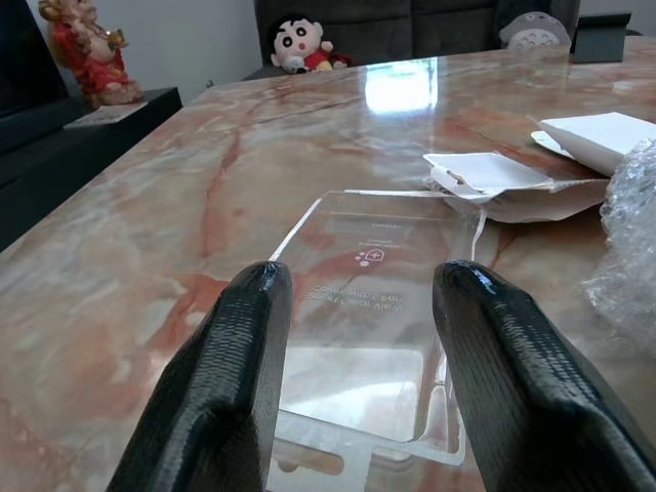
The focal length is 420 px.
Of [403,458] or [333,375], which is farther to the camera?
[333,375]

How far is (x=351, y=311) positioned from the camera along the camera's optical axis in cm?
20.5

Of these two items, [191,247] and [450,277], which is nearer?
[450,277]

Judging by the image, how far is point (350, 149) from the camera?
0.413 meters

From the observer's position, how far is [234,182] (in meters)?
0.374

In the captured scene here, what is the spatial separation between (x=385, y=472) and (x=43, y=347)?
191mm

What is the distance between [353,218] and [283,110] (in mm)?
365

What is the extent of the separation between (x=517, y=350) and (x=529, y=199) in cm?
19.3

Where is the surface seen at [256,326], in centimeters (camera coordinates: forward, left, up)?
(6.8, 1.3, -1.4)

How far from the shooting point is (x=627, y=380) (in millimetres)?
150

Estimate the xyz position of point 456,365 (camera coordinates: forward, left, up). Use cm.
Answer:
(9.2, -2.8, -2.7)

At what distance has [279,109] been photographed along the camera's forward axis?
59.9 cm

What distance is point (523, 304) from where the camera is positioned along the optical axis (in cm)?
7.2

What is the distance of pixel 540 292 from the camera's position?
0.200 metres

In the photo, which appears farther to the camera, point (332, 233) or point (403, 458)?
point (332, 233)

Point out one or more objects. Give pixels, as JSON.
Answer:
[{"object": "clear tray", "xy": [374, 308]}]

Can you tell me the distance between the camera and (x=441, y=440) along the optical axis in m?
0.131

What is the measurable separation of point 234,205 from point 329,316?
0.165 metres
